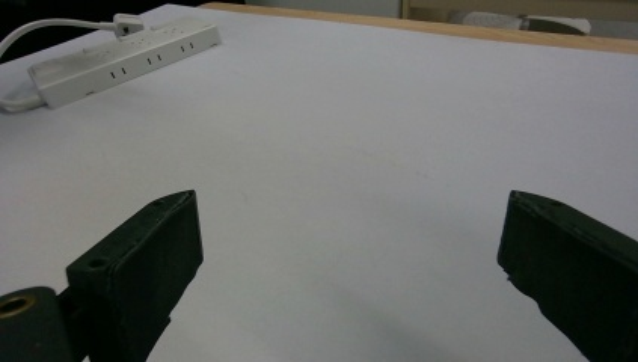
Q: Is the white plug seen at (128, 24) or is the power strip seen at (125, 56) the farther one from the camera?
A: The white plug
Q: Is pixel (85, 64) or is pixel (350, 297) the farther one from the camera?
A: Pixel (85, 64)
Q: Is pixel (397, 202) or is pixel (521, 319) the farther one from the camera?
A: Pixel (397, 202)
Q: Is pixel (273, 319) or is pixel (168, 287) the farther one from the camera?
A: Pixel (273, 319)
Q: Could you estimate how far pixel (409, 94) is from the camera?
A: About 0.290 metres
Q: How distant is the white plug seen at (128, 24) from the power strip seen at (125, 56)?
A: About 0.119 metres
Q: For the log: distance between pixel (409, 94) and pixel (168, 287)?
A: About 0.264 metres
